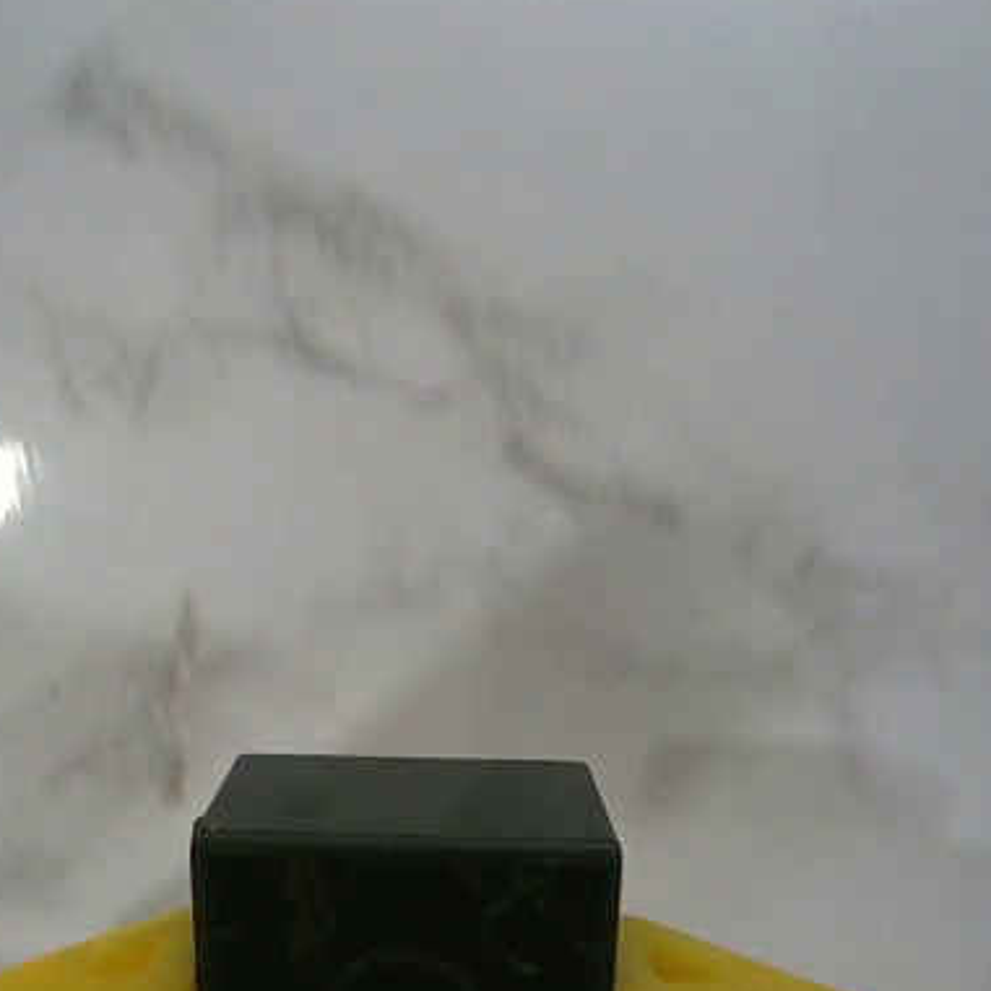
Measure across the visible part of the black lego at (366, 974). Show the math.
Actual size: about 3.1 cm
Opposite edges: (198, 974), (615, 974)
Size in pixels = 615 - 198 = 417 px
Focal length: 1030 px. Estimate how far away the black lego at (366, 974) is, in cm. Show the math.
Distance from the camera = focal length * actual size / size in pixels = 1030 * 3.1 / 417 = 7.7 cm
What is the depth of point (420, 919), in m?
0.07
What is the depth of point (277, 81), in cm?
16.7
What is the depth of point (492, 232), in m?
0.16
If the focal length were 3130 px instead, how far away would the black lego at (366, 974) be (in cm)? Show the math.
Distance from the camera = focal length * actual size / size in pixels = 3130 * 3.1 / 417 = 23.3 cm
